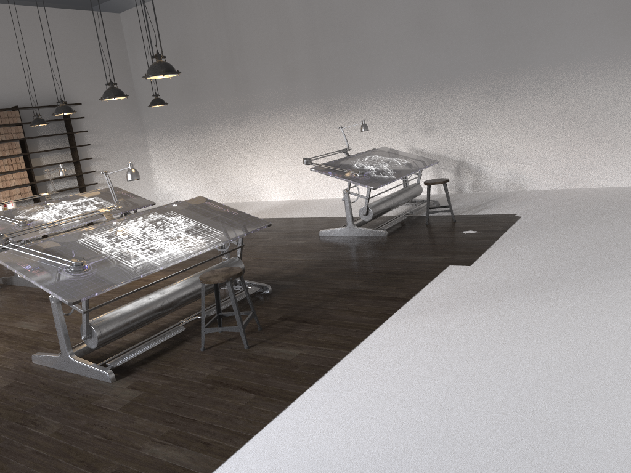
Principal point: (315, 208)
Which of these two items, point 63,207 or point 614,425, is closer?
point 614,425

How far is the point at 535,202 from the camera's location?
7.20m

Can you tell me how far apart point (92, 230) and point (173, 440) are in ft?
7.15

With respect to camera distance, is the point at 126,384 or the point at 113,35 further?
the point at 113,35

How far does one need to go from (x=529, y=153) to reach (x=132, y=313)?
614 cm

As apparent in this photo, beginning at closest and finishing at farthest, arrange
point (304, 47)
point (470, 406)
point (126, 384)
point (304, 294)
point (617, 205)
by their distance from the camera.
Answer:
point (470, 406)
point (126, 384)
point (304, 294)
point (617, 205)
point (304, 47)

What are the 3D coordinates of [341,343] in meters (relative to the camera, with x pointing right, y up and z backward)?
(0.17, -0.93, -3.71)

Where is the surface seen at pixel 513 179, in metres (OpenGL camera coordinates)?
(2.96, 0.43, -8.15)

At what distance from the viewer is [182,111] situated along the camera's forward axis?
457 inches

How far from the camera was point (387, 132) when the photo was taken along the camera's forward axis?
9108 millimetres

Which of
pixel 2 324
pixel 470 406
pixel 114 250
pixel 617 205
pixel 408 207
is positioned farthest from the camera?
pixel 408 207

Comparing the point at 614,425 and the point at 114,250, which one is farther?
the point at 114,250

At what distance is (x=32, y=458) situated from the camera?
2.86 metres

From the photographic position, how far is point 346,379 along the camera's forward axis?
3223 millimetres

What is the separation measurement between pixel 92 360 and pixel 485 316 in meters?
2.89

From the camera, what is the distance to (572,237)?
5.39 m

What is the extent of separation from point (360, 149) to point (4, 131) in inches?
249

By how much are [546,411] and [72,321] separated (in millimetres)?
4159

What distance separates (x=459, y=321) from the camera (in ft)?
12.5

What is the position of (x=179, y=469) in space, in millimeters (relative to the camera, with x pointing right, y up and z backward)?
(-644, -1240, -2586)

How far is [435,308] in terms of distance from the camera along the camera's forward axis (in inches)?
161

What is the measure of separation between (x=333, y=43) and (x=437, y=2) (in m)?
1.91

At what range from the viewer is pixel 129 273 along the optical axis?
3.84 m
